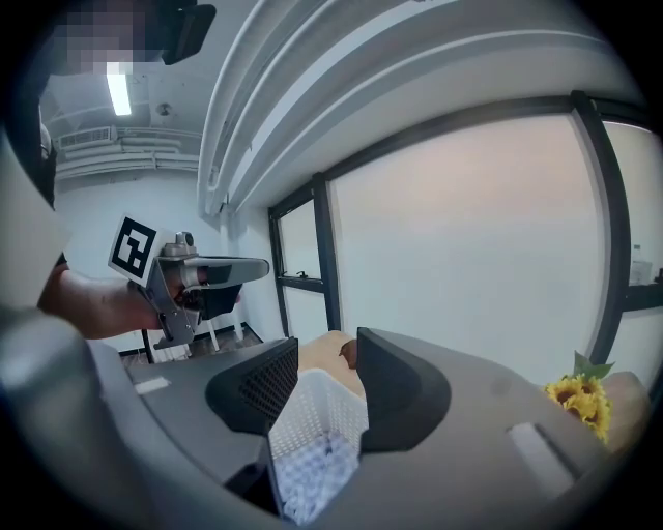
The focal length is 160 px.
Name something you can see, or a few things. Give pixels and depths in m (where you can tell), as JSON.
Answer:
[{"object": "cloth", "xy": [311, 479]}, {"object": "basket", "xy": [316, 407], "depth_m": 0.252}]

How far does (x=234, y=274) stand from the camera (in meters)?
0.162

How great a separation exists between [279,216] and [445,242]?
5.207 feet

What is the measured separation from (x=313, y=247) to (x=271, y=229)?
2.491 feet

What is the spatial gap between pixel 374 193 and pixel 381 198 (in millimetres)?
65

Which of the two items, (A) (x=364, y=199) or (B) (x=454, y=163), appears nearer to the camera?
(B) (x=454, y=163)

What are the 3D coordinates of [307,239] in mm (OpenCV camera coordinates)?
(-227, -219, 1418)

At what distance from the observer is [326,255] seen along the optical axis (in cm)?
115.5

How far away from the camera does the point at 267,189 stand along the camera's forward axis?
1270 millimetres

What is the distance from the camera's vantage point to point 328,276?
1.168 metres

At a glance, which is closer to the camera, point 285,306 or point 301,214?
point 301,214

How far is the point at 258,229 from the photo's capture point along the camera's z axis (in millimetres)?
1727

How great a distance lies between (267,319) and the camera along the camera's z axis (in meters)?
1.811

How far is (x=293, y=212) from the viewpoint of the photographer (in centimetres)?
150.3

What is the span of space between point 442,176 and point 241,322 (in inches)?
122.27

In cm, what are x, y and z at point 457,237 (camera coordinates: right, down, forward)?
(60.5, -12.5, 63.2)

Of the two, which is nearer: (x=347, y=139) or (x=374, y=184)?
(x=347, y=139)

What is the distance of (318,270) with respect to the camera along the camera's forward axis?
4.531ft
